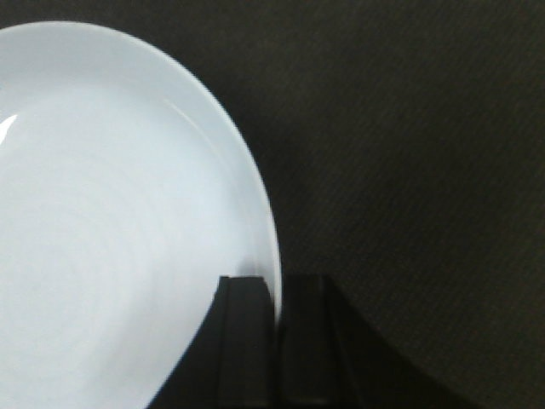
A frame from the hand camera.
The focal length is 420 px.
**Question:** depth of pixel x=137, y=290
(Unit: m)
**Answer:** 0.142 m

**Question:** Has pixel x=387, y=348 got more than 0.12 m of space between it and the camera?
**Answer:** no

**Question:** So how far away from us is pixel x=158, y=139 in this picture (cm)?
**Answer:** 14.1 cm

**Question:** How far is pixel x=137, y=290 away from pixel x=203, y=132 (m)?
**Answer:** 0.057 m

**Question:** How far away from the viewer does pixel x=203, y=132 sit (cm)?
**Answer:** 13.3 cm

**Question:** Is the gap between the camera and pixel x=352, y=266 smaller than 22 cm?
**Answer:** yes

